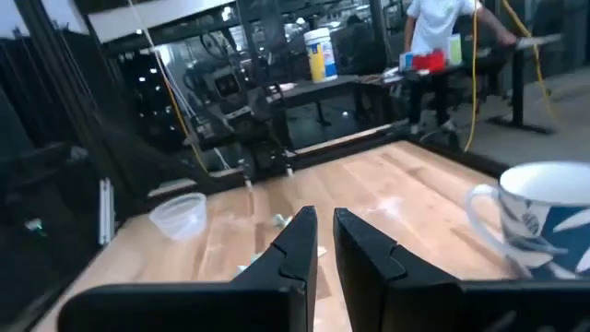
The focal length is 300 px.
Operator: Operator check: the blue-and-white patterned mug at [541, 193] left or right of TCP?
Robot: right
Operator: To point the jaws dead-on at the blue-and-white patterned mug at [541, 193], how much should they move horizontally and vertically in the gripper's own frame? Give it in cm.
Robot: right by 19.3, then down by 5.3
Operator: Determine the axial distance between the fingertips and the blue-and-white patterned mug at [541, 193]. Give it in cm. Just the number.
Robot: 13.1
